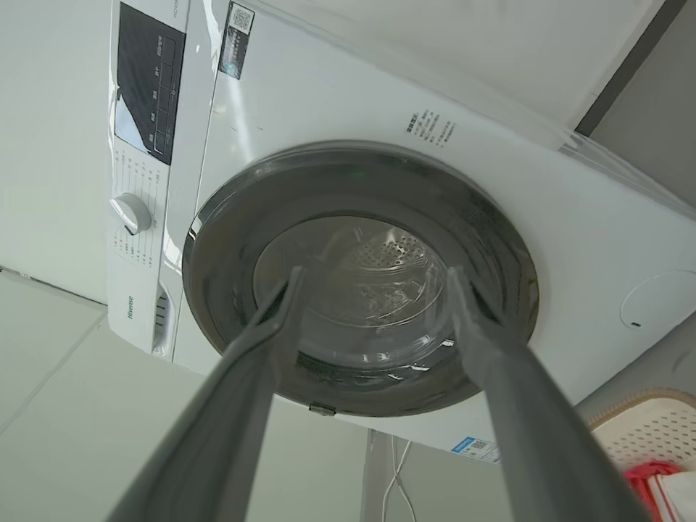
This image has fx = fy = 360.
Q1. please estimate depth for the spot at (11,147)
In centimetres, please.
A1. around 120 centimetres

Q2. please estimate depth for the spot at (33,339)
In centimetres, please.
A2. around 125 centimetres

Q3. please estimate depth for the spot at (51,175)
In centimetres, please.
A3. around 124 centimetres

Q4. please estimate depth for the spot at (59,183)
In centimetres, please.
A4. around 126 centimetres

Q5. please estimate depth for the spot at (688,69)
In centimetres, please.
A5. around 65 centimetres

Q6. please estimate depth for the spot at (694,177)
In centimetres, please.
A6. around 57 centimetres

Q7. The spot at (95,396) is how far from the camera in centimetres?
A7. around 116 centimetres

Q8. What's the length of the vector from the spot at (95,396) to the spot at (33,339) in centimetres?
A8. around 33 centimetres

